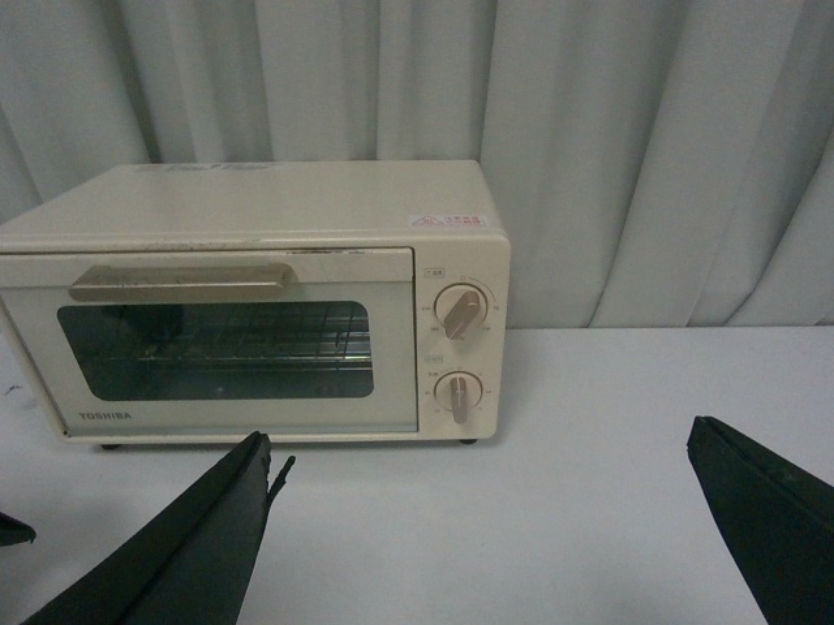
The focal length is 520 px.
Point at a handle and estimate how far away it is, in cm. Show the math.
Position in the image: (160, 285)
Opposite edges: (73, 285), (289, 282)
Size in pixels = sqrt((289 - 73)^2 + (285 - 282)^2) = 216 px
Real size ≈ 13.7 cm
Depth = focal length * real size / size in pixels = 520 * 13.7 / 216 = 33.0 cm
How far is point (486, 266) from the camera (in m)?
0.343
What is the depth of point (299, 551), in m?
0.369
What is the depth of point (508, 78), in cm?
45.7
